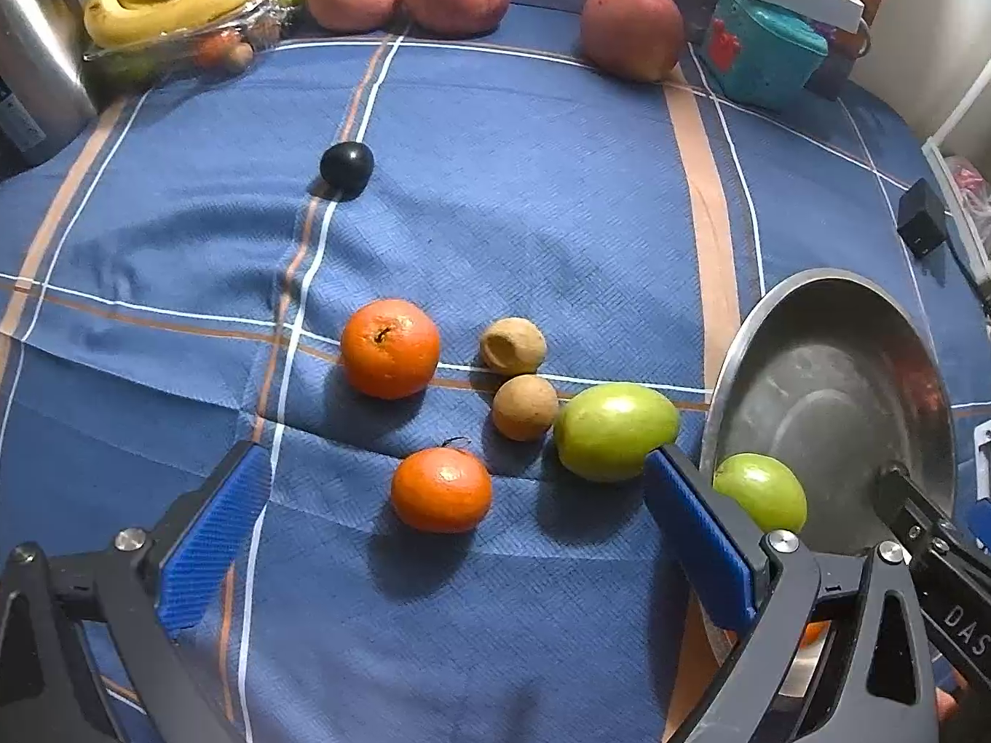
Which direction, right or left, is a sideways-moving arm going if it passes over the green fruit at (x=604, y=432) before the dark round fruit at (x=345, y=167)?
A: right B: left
B
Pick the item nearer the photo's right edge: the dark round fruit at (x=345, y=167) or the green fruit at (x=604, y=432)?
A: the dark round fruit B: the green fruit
B
